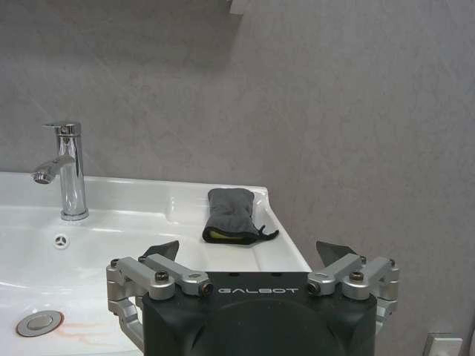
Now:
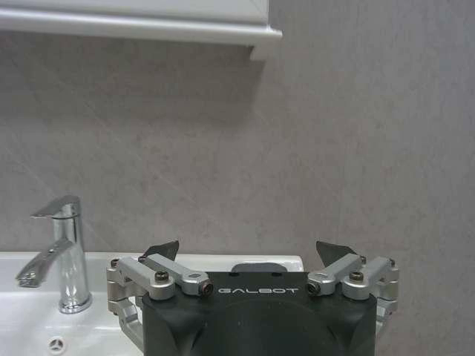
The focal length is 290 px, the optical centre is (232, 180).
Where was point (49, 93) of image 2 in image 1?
[52, 31]
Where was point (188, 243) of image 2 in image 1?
[170, 172]
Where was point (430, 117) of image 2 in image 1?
[380, 74]
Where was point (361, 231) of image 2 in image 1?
[319, 170]
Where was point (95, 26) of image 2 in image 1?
out of view
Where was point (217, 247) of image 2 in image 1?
[197, 177]
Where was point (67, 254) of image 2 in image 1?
[69, 168]
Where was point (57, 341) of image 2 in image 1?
[61, 238]
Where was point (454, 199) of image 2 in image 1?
[397, 146]
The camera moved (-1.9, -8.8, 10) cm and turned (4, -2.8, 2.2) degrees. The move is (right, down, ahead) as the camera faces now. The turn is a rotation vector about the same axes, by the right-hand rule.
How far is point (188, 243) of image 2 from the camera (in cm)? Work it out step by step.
Match in image 1: (170, 172)
Lens distortion: small
Without the rotation = (170, 172) rotated by (-4, 2.8, -2.2) degrees = (185, 194)
Disparity in y = 194 - 243 = -49 px
Pixels from centre = 194 - 180 = 14 px
Depth = (focal length * move down - pixels from centre * move ahead) / disparity = (290 * (-8.8) - 14 * 10) / (-49) = (-2552 - 140) / (-49) = -2692 / (-49) = 54.9 cm
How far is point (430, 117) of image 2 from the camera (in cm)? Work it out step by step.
Match in image 1: (380, 74)
Lens distortion: small
Without the rotation = (380, 74) rotated by (-4, 2.8, -2.2) degrees = (391, 88)
Disparity in x = 391 - 430 = -39 px
Pixels from centre = 391 - 232 = 159 px
Depth = (focal length * move right - pixels from centre * move ahead) / disparity = (290 * (-1.9) - 159 * 10) / (-39) = (-551 - 1590) / (-39) = -2141 / (-39) = 54.9 cm
